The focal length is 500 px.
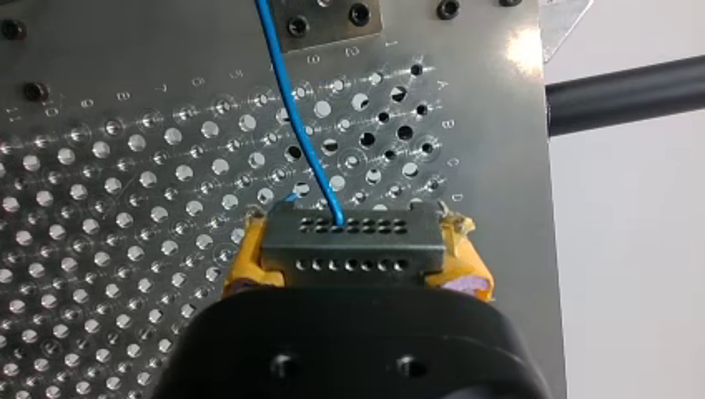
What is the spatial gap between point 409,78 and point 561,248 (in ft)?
0.48

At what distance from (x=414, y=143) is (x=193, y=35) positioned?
12.9 centimetres

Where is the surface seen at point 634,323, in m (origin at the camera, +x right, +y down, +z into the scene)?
(0.181, 0.071, 0.326)

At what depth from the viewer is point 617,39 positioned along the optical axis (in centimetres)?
29.0

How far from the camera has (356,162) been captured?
28.0 centimetres

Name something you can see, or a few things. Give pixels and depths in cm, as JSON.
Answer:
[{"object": "connector", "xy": [350, 238], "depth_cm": 12.1}, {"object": "counter", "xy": [125, 192], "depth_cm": 27.8}]

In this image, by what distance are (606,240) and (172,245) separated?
0.26 m

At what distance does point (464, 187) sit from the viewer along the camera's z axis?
0.953 ft

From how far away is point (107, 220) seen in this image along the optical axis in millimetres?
282

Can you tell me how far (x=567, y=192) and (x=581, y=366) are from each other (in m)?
0.12

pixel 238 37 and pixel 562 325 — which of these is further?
pixel 562 325

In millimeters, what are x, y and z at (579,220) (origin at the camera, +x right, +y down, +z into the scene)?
(141, 4, 315)

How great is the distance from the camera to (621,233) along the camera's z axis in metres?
0.32

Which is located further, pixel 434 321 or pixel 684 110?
pixel 684 110

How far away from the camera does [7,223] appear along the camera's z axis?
0.28m

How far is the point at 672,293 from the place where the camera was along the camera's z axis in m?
0.32

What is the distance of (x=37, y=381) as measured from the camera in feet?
1.01

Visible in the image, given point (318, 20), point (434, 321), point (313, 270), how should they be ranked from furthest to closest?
point (318, 20)
point (313, 270)
point (434, 321)
